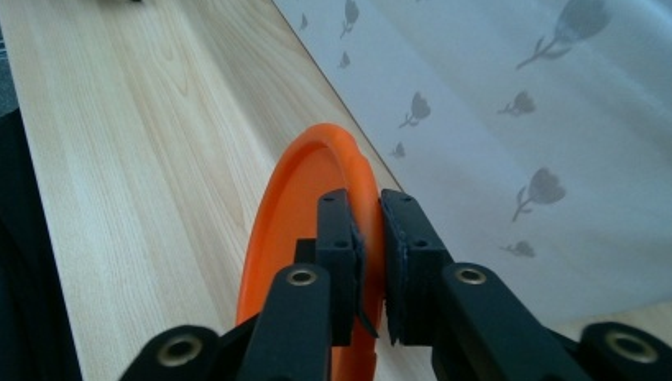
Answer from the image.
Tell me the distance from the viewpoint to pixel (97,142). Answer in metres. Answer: 0.290 meters from the camera.
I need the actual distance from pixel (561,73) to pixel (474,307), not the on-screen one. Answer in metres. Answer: 0.136 meters or so.
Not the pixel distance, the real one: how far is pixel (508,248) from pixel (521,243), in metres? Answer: ~0.012 meters
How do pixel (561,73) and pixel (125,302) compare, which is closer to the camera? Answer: Should be pixel (561,73).
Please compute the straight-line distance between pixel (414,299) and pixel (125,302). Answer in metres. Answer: My estimate is 0.228 meters.
